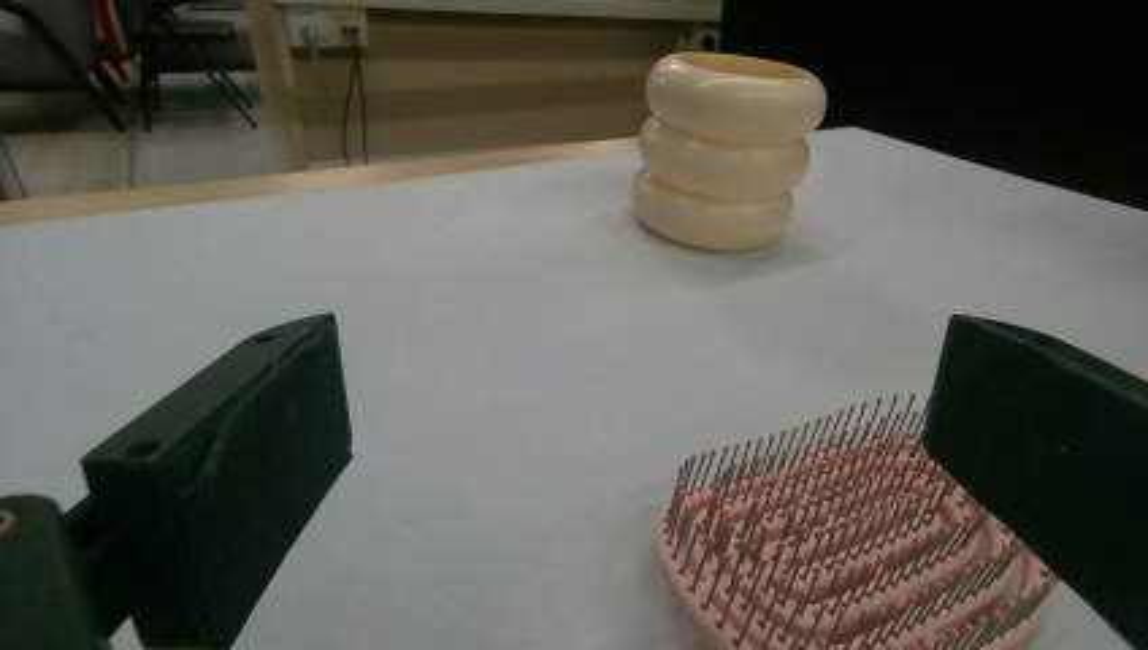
Raising the minimum range of a depth filter until one of the pink hairbrush or the cream ringed cup is dropped, which goes first? Format: JSON
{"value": "the pink hairbrush"}
With a depth crop keeping only points closer than some threshold, which of the cream ringed cup or the pink hairbrush could be kept while the other is removed? Format: JSON
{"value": "the pink hairbrush"}
To get rid of the pink hairbrush with a single half-width crop, which side should I cut away, right or left? Format: JSON
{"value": "right"}
If a level laser beam moves downward across the image from its top, which of the cream ringed cup or the pink hairbrush does it cross first? Format: JSON
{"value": "the cream ringed cup"}
Suppose the pink hairbrush gets flicked horizontally so it leaves the picture as soon as possible. Does it go right or left? Format: JSON
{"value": "right"}
